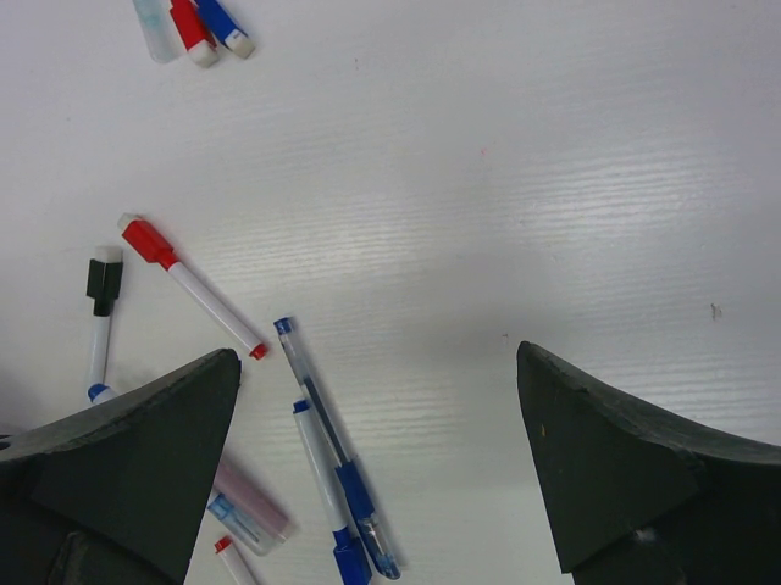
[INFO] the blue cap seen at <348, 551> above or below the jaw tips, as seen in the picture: Below
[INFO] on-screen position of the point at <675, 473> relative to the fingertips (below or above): Below
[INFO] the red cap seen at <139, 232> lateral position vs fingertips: Left: 13.3 cm
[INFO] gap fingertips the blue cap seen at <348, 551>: 15.4 cm
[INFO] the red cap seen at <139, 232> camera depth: 26.3 cm
